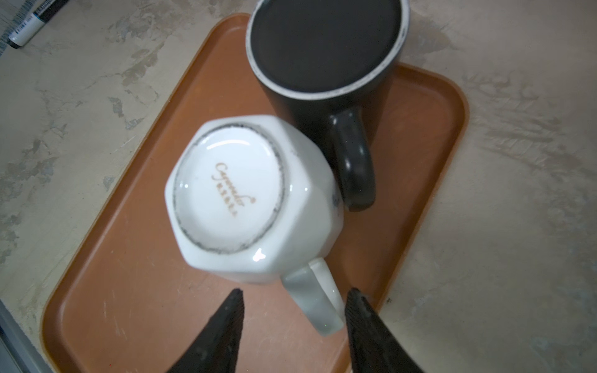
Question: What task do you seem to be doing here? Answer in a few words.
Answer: Handling mugs on a tray

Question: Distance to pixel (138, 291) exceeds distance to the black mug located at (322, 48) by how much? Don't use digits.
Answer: ten centimetres

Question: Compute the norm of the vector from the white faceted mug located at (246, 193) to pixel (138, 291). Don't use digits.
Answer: twenty-one centimetres

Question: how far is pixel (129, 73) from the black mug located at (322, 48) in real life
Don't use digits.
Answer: thirty centimetres

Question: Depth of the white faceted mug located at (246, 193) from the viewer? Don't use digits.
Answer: eight centimetres

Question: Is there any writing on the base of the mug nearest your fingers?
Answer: Yes, there is writing

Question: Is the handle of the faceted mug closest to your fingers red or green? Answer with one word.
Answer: White

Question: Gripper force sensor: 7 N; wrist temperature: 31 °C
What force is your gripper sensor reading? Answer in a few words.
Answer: 7 N

